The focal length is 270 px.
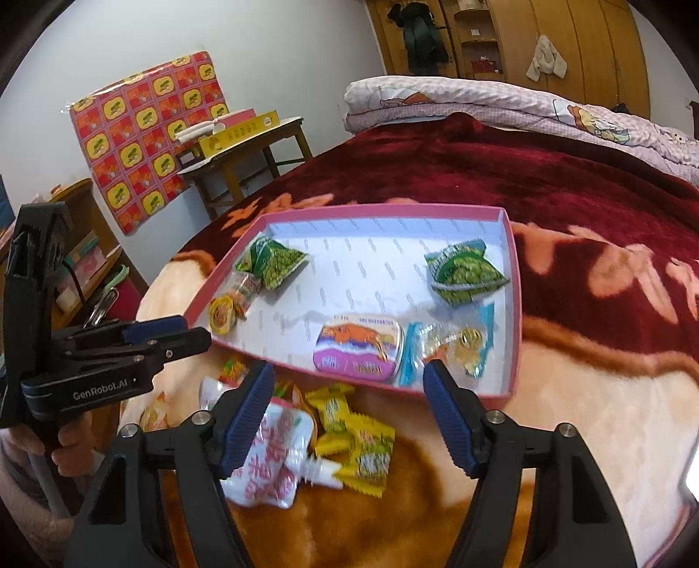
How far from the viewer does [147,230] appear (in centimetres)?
102.8

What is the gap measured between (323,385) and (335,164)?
1.721 ft

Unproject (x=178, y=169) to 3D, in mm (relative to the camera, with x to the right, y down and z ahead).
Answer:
(-904, -649, 1085)

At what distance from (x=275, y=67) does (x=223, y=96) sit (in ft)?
1.771

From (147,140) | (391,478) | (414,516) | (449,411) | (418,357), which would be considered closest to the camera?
(449,411)

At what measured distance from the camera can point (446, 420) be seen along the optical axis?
0.267ft

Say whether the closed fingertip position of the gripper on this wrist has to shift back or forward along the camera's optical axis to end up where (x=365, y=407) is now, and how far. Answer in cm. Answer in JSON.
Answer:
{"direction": "forward", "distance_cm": 3.4}

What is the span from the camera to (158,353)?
0.129m

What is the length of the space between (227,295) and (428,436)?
0.216 metres

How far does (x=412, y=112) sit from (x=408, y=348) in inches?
38.59

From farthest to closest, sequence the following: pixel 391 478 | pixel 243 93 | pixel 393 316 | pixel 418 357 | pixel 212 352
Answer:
pixel 243 93
pixel 212 352
pixel 393 316
pixel 418 357
pixel 391 478

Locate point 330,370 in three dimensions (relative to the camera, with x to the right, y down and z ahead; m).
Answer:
(-0.013, 0.050, 0.169)

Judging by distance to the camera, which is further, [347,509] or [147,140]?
[147,140]

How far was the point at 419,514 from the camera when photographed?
0.108 m

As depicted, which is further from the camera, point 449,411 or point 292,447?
point 292,447

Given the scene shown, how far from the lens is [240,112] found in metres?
1.118

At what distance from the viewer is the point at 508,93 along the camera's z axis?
1.966 ft

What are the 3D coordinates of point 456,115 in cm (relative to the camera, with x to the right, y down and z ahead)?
(28.1, -47.3, 55.7)

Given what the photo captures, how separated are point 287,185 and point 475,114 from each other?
2.345ft

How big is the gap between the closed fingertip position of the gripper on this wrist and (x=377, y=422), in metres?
0.046

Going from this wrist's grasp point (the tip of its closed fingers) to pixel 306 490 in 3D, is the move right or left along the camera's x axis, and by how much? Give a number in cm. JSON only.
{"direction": "left", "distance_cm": 2.9}

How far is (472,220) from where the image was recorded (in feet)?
0.745

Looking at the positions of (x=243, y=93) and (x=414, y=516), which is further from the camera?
(x=243, y=93)

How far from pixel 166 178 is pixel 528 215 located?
148.1 centimetres

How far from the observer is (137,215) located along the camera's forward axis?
3.150 feet

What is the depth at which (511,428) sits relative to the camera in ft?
0.213

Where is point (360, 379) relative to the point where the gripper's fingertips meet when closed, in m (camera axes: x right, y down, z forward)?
(0.005, 0.016, 0.031)
